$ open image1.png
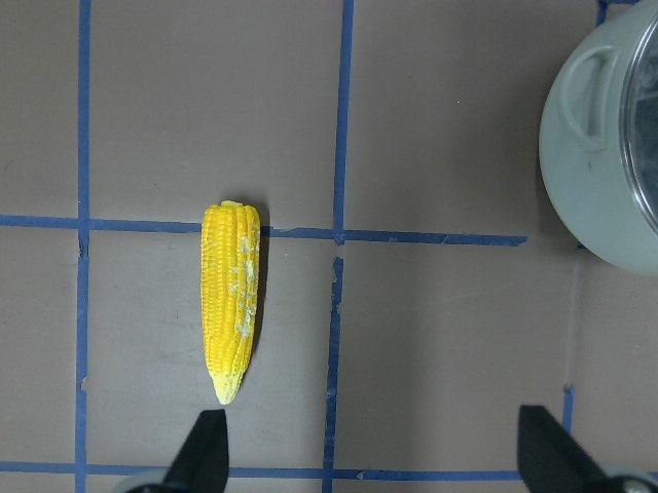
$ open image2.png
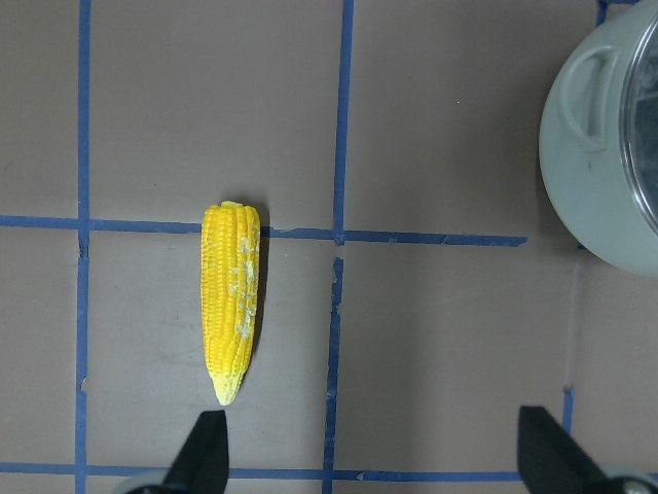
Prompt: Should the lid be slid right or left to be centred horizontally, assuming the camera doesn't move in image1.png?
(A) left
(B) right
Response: (A)

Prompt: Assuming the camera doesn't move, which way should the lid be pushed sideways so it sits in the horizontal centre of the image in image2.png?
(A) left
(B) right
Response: (A)

